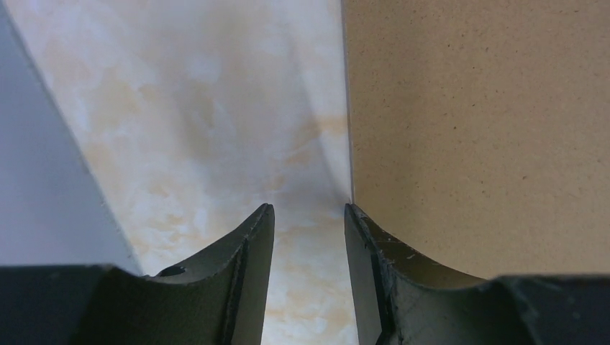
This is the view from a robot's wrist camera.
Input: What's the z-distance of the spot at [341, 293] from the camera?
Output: It's roughly 17.0 cm from the lens.
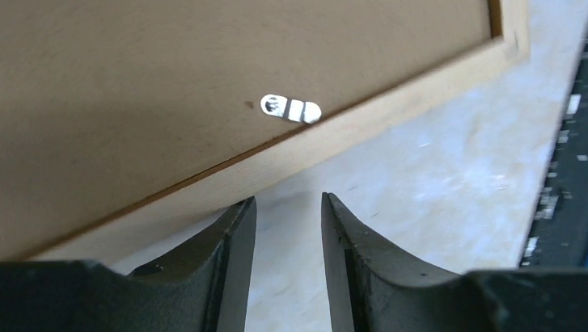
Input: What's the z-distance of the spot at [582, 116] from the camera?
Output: It's roughly 20.8 cm from the lens.
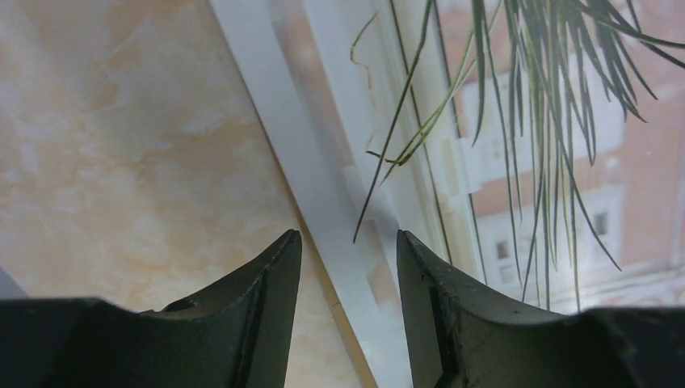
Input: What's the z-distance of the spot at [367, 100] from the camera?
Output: It's roughly 13.2 cm from the lens.
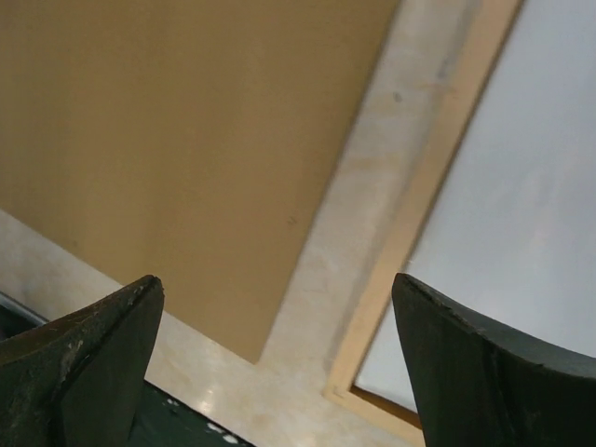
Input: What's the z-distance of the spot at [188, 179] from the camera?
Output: It's roughly 28.4 cm from the lens.
